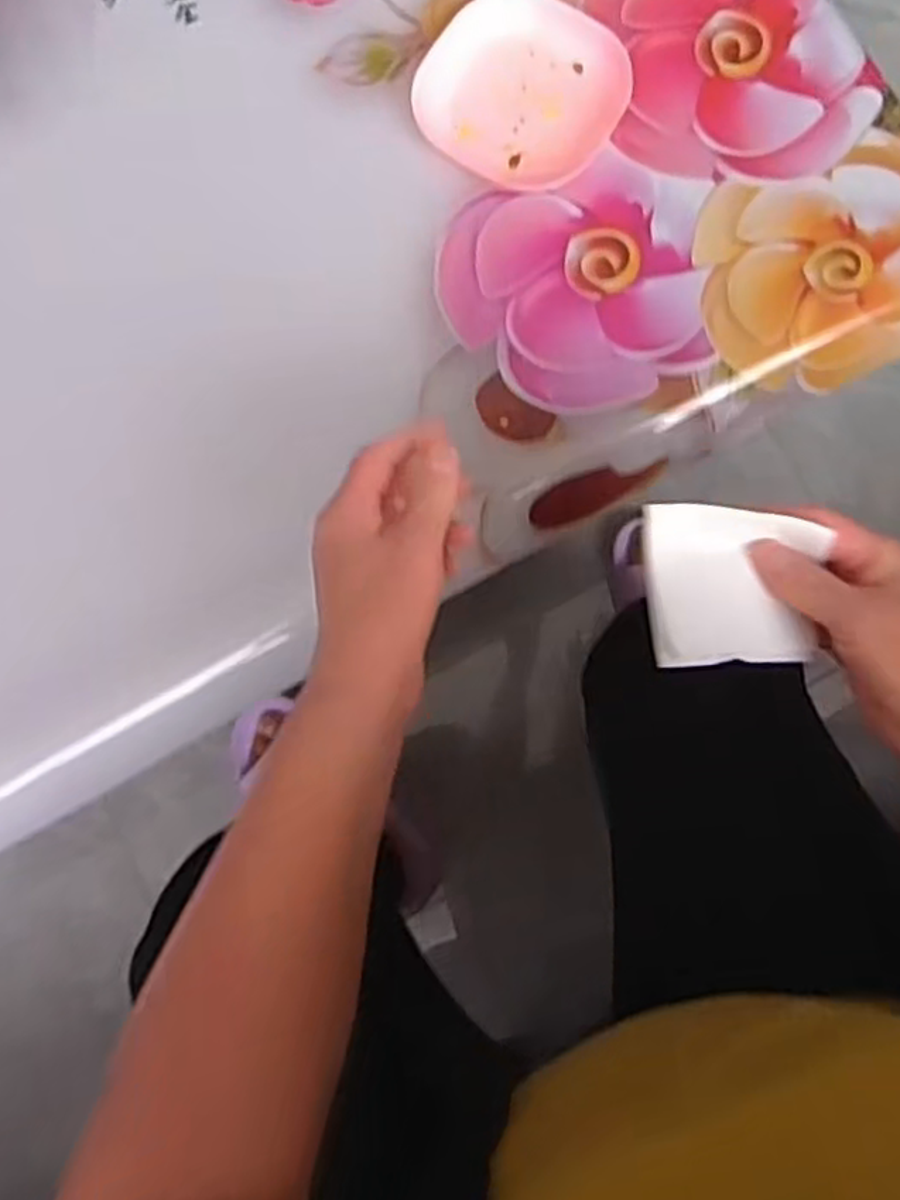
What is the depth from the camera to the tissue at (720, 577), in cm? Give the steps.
Edges: (640, 543), (835, 543)
Physical span parallel to the image plane ≈ 8.8 cm
Span in the image = 835 - 640 = 195 px
Focal length ≈ 930 px
Depth = focal length * physical span / span in the image = 930 * 8.8 / 195 = 42.0 cm
